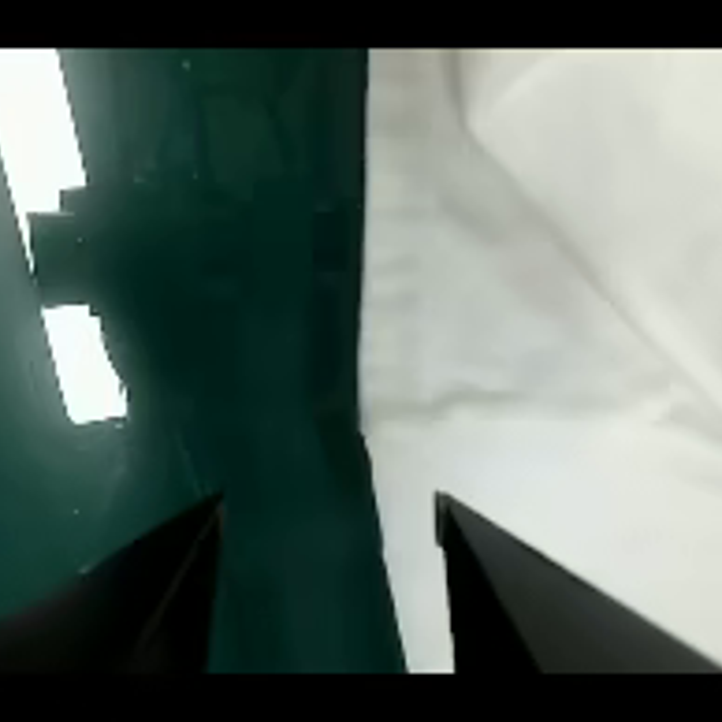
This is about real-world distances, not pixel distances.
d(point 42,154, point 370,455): 10.9 cm
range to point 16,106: 19.1 cm
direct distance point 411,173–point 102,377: 8.9 cm
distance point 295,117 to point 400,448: 8.9 cm
